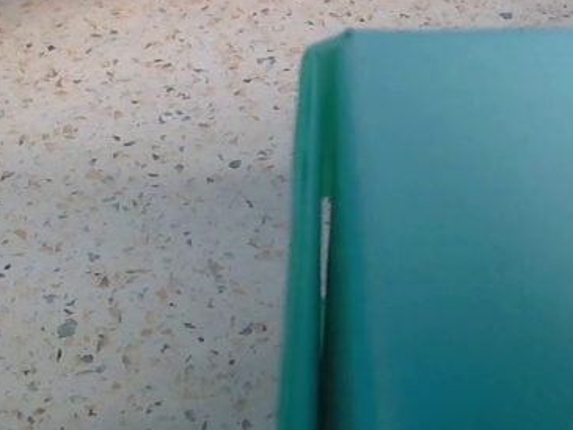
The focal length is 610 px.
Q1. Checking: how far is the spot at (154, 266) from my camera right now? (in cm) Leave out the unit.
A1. 15.5

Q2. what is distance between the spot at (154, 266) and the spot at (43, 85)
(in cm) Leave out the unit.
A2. 7.8

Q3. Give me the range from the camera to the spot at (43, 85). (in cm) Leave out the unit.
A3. 19.5

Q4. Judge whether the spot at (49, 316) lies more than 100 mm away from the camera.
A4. Yes.

